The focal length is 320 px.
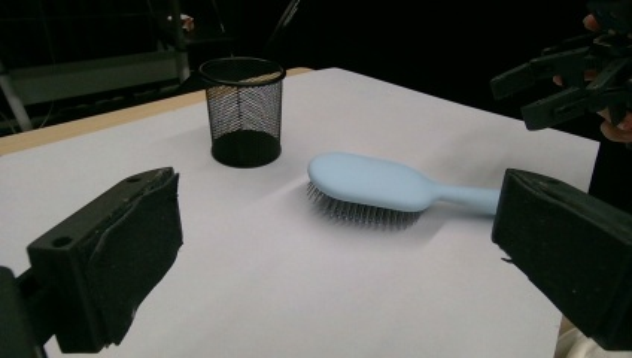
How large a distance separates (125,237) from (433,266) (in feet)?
0.807

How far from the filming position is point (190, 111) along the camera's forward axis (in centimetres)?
47.9

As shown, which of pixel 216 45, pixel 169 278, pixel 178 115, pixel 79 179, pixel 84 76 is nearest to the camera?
pixel 169 278

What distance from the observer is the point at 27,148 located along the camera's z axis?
39.1 centimetres

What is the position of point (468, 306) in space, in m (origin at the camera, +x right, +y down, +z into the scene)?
(0.112, 0.093, 0.235)

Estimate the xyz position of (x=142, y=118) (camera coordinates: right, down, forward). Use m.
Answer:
(-0.240, -0.084, 0.445)

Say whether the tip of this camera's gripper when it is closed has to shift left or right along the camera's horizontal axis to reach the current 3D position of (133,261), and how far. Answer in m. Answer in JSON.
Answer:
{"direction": "left", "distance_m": 0.052}

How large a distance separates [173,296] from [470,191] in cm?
26.9

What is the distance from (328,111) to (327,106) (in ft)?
0.061

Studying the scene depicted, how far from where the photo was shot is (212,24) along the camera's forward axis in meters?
2.079

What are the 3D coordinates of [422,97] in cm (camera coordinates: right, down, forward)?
(20.3, -15.4, 61.1)

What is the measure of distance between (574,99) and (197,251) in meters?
0.323

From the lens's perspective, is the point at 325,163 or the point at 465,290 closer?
the point at 465,290

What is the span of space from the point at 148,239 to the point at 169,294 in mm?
171

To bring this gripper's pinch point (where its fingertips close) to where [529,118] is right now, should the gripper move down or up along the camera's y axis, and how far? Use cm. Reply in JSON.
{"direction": "up", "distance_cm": 5.2}

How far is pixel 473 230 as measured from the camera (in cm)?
30.5

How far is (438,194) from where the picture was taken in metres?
0.298

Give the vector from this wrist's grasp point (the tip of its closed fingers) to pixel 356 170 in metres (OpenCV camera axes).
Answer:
(0.028, -0.010, 0.186)

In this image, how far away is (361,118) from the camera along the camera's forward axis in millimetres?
503

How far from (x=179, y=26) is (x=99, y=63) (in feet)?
1.410

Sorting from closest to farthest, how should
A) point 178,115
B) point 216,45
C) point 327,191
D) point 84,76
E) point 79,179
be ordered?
1. point 327,191
2. point 79,179
3. point 178,115
4. point 84,76
5. point 216,45

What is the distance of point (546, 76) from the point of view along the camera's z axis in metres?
0.317

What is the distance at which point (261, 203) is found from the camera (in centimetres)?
31.4

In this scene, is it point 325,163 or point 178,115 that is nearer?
point 325,163

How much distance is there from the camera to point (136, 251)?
0.243ft

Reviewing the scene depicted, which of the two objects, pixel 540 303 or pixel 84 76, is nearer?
pixel 540 303

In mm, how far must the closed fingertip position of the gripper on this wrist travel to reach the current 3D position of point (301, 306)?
144
